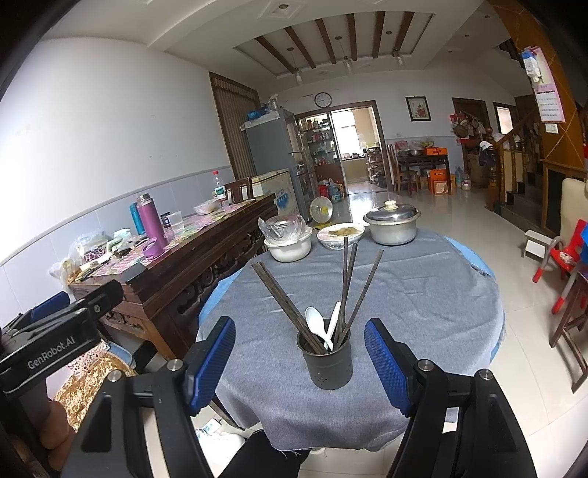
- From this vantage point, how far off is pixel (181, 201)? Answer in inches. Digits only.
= 71.4
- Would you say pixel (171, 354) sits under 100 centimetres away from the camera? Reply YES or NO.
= YES
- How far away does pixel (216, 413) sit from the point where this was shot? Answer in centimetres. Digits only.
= 86.6
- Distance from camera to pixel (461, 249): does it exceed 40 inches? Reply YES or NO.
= NO
